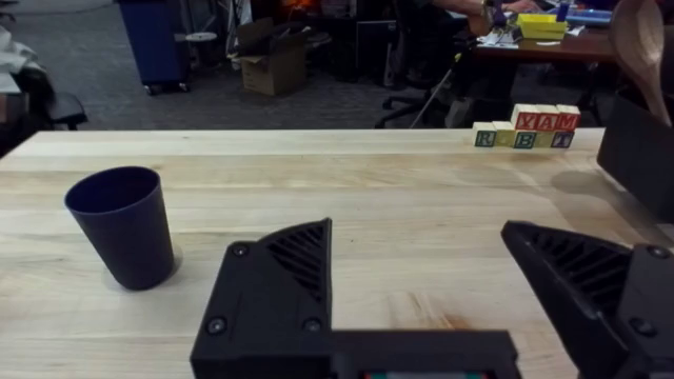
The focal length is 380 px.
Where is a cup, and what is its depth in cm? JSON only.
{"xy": [120, 227], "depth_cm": 31.6}
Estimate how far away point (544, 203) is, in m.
0.447
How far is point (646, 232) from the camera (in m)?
0.412
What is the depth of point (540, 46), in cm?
148.4
